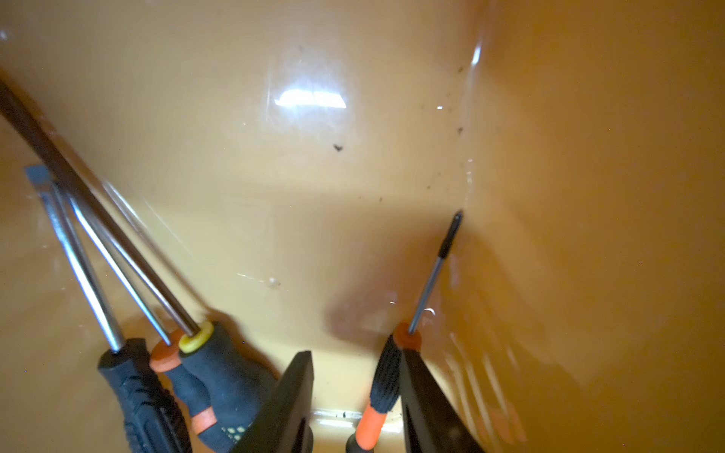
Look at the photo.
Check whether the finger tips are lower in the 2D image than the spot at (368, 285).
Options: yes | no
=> yes
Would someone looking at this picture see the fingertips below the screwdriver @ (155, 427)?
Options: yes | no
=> no
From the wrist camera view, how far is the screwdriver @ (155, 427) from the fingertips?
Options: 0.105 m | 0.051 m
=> 0.105 m
